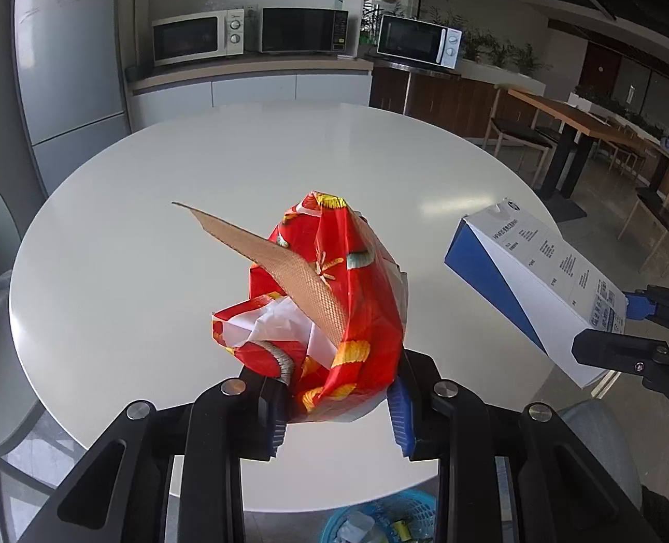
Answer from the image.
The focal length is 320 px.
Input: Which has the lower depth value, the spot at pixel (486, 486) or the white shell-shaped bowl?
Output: I don't see any white shell-shaped bowl in this image.
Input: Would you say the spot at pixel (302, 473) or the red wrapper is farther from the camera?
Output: the spot at pixel (302, 473)
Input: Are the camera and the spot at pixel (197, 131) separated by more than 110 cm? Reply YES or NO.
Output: NO
